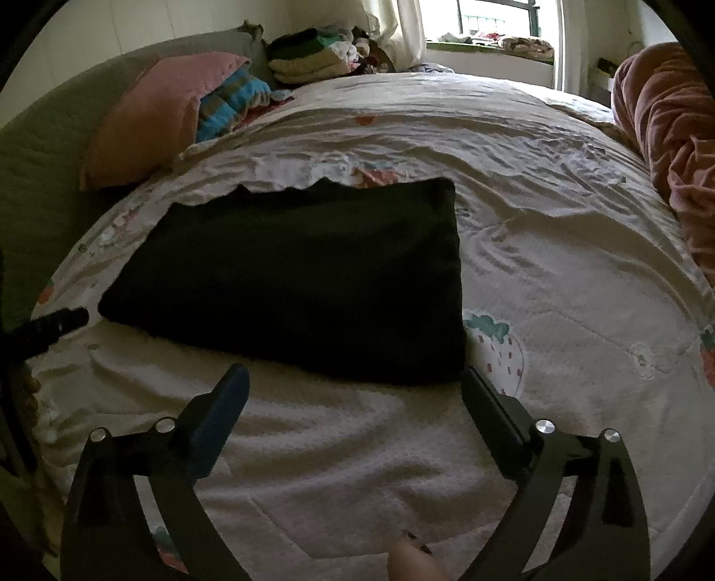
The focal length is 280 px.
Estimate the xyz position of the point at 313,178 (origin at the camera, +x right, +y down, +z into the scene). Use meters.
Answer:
(-0.062, -0.167, 0.375)

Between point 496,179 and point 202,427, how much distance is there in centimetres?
36.6

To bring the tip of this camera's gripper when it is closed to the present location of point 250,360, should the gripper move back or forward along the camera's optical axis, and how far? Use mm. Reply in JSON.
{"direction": "forward", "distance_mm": 56}

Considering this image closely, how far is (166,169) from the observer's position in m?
0.576

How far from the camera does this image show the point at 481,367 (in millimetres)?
143

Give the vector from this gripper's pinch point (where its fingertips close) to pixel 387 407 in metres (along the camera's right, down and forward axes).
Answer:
(0.017, 0.030, 0.020)

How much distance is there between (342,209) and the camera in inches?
11.31

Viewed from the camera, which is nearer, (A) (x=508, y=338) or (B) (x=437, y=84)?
(A) (x=508, y=338)

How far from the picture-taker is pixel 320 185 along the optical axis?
0.336m

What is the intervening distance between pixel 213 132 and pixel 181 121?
10.6 cm

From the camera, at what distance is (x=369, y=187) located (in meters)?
0.305

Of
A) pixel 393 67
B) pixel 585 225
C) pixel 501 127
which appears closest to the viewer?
pixel 585 225

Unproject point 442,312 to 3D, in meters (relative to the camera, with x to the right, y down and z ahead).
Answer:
(0.058, 0.013, 0.178)

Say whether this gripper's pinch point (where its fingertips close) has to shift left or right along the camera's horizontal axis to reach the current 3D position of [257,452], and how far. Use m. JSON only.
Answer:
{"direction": "left", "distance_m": 0.060}

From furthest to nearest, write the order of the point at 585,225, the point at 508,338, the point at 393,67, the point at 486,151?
the point at 393,67
the point at 486,151
the point at 585,225
the point at 508,338

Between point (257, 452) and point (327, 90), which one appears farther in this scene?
point (327, 90)

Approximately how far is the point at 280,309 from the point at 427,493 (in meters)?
0.154

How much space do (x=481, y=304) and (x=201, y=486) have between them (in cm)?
23.5

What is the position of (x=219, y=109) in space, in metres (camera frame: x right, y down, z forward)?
(-0.405, -0.545, 0.602)

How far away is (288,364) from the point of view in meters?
0.178

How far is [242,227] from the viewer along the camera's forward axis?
0.963 feet

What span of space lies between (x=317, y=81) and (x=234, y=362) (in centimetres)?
179.9

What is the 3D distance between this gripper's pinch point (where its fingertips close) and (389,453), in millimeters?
54

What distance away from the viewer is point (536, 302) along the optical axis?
18.0cm

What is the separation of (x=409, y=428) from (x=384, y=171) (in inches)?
12.60

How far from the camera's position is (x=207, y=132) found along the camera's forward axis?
57.4 cm
